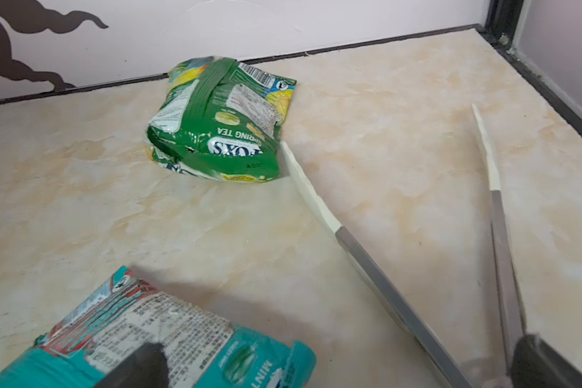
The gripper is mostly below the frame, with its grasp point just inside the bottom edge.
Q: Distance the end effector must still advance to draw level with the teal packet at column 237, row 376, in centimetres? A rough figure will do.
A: 5 centimetres
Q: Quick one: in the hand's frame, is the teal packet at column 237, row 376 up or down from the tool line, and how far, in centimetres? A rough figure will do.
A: down by 8 centimetres
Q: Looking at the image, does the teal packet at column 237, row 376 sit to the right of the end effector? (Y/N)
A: N
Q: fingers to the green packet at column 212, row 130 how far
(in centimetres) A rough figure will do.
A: 21 centimetres
